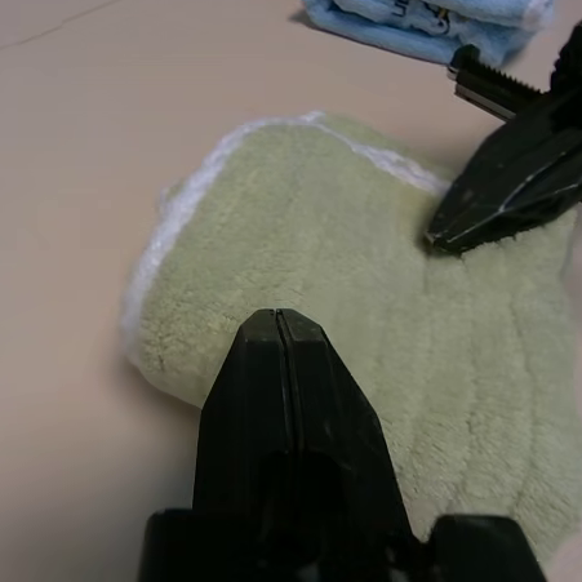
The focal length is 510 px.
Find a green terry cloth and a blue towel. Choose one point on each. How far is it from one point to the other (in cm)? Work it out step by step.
Green terry cloth: pixel (483, 336), depth ≈ 14.9 cm
Blue towel: pixel (423, 10), depth ≈ 34.4 cm
Difference in the image plane ≈ 20.7 cm
Depth difference = 34.4 − 14.9 = 19.5 cm
Straight-line distance = √(difference in the image plane² + depth difference²) = √(20.7² + 19.5²) = 28.4 cm
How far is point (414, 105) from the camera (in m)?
0.311
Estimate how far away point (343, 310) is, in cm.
14.2
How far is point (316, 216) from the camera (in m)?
0.151
